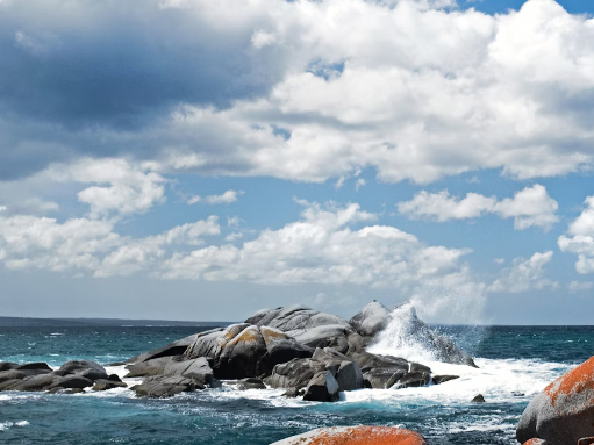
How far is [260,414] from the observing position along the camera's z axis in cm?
3274

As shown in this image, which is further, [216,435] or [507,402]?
[507,402]

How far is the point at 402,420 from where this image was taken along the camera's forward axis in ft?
99.7

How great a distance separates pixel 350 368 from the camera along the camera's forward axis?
41689 mm

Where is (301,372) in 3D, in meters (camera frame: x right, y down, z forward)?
(0.29, 7.63, 42.79)

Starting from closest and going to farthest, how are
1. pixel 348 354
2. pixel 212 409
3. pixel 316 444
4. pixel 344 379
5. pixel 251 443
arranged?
pixel 316 444 < pixel 251 443 < pixel 212 409 < pixel 344 379 < pixel 348 354

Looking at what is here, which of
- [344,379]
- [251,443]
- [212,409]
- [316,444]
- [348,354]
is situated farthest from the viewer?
[348,354]

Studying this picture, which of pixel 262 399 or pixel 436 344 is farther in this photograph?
pixel 436 344

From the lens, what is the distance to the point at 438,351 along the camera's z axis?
57667 mm

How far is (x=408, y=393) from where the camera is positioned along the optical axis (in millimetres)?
40002

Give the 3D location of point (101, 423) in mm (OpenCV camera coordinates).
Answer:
(-6917, 7212, 30856)

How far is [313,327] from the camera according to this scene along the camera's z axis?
58.8 m

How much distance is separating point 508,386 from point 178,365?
1829 centimetres

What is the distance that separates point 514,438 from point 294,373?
19.0 m

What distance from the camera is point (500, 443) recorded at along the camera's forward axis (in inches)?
961

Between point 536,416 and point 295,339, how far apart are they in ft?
127

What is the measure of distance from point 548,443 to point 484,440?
12.2 m

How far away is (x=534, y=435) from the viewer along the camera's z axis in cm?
1466

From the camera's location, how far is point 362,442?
9.66 metres

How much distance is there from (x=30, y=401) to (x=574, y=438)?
3038 cm

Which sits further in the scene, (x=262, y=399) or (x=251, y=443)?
(x=262, y=399)

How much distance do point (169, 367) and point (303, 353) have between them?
7.58 m

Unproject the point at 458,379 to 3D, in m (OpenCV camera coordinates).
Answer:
(9.00, 8.76, 46.10)
